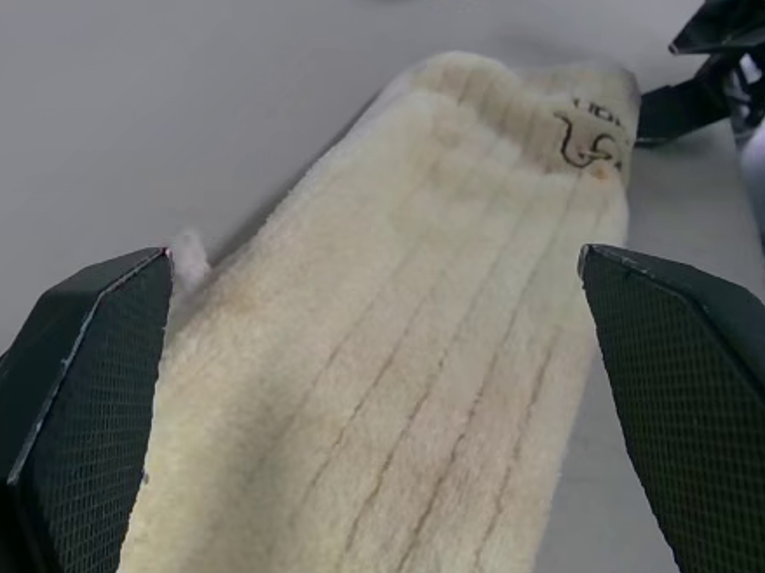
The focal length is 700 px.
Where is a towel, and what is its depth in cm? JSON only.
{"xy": [375, 377], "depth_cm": 17.4}
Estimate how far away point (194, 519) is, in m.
0.137
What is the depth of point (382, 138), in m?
0.280
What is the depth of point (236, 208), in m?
0.236
